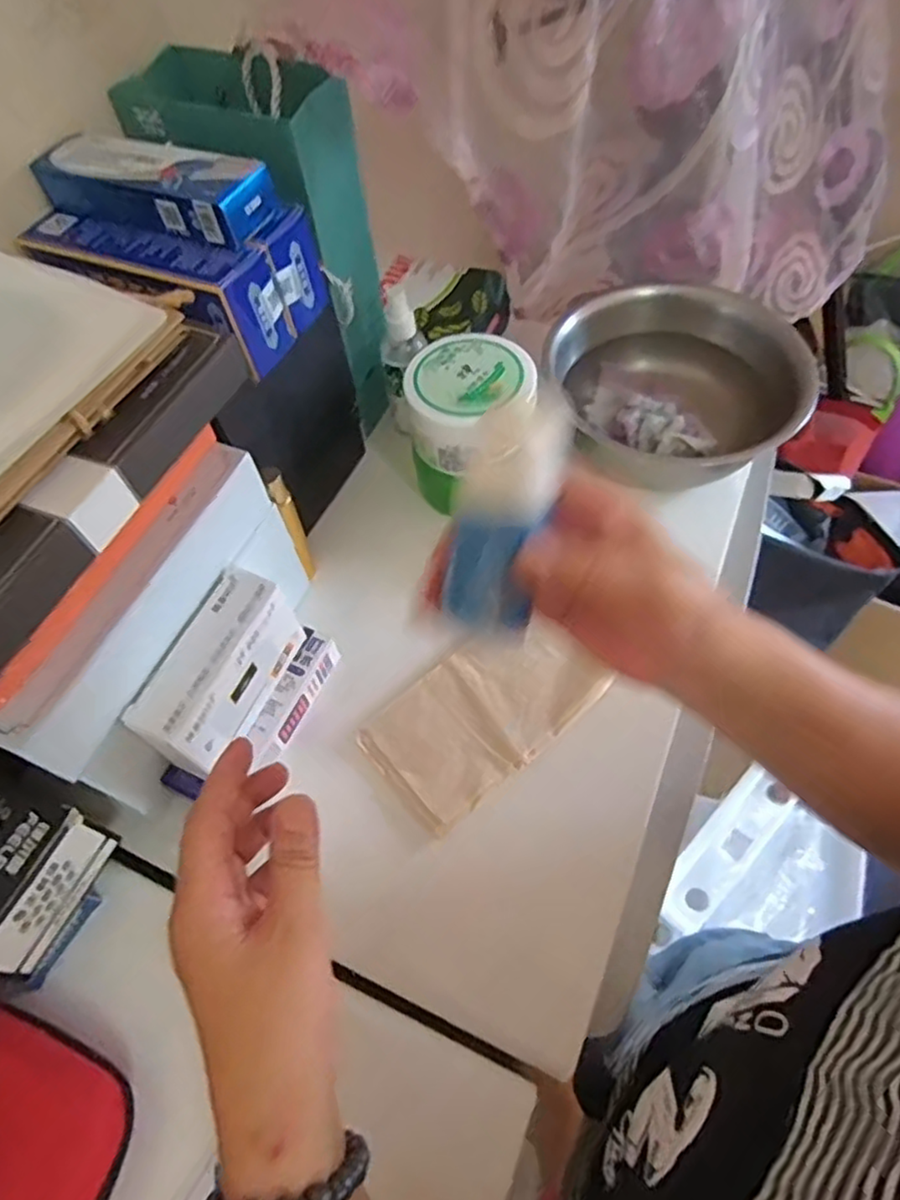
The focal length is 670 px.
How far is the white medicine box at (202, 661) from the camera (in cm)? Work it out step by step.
Endpoints: (279, 589), (161, 754)
True span ≈ 12.5 cm
Span in pixels = √((279 − 161)² + (754 − 589)²) = 203 px
Depth = focal length × true span ÷ span in pixels = 670 × 12.5 ÷ 203 = 41.3 cm
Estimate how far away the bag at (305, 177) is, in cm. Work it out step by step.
Endpoints: (115, 83), (383, 414)
True span ≈ 32.2 cm
Span in pixels = √((383 − 115)² + (414 − 83)²) = 426 px
Depth = focal length × true span ÷ span in pixels = 670 × 32.2 ÷ 426 = 50.6 cm
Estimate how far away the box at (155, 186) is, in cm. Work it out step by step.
Endpoints: (33, 161), (276, 215)
True span ≈ 14.1 cm
Span in pixels = √((276 − 33)² + (215 − 161)²) = 249 px
Depth = focal length × true span ÷ span in pixels = 670 × 14.1 ÷ 249 = 37.9 cm
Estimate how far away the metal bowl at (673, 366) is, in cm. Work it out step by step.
Endpoints: (542, 373), (818, 373)
True span ≈ 23.0 cm
Span in pixels = 818 − 542 = 276 px
Depth = focal length × true span ÷ span in pixels = 670 × 23.0 ÷ 276 = 55.8 cm
